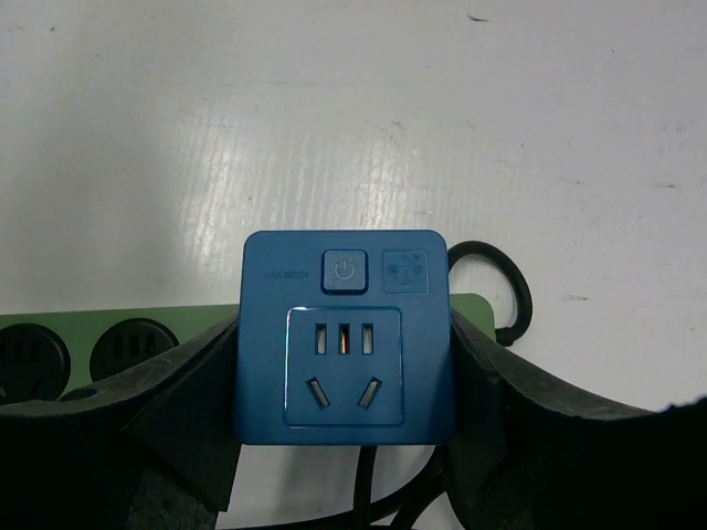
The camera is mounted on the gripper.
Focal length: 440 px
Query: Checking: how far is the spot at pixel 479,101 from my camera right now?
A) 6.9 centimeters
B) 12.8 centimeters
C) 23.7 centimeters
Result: C) 23.7 centimeters
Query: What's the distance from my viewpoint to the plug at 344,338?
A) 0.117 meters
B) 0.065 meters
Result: A) 0.117 meters
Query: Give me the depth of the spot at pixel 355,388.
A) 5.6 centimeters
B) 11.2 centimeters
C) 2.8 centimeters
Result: B) 11.2 centimeters
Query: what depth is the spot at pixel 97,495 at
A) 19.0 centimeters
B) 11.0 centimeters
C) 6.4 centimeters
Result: C) 6.4 centimeters
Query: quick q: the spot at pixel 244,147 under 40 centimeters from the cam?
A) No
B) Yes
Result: B) Yes
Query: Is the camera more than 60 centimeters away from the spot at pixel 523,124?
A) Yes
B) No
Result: B) No
